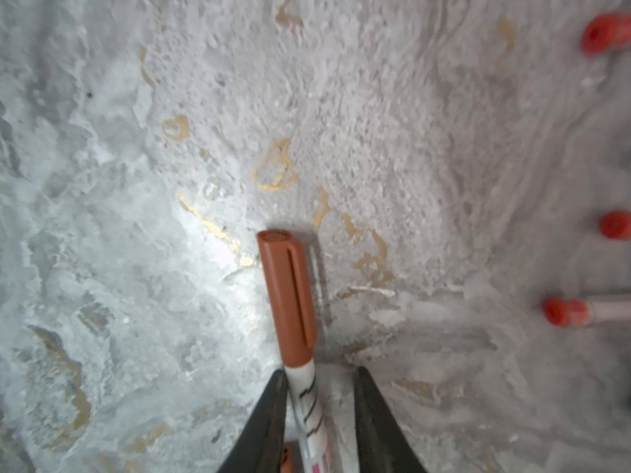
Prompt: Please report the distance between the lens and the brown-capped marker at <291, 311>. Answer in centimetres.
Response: approximately 7.9 centimetres

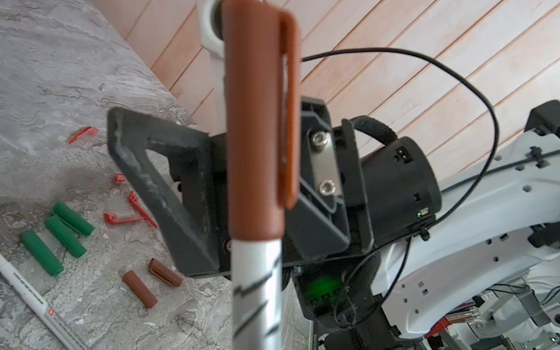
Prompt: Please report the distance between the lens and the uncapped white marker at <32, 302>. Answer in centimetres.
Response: approximately 22.5 centimetres

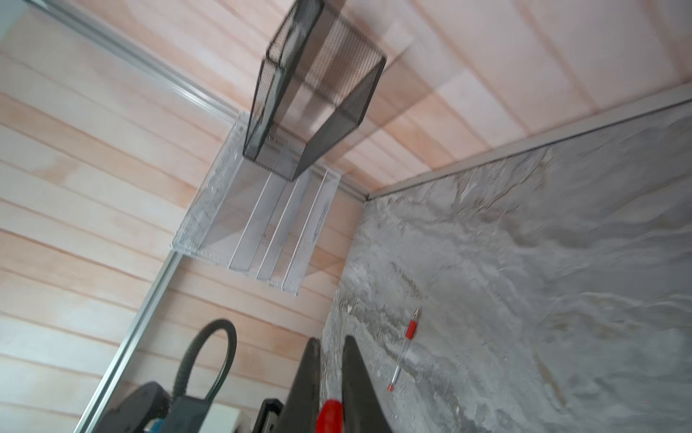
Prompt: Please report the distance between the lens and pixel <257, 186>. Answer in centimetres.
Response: approximately 64.9 centimetres

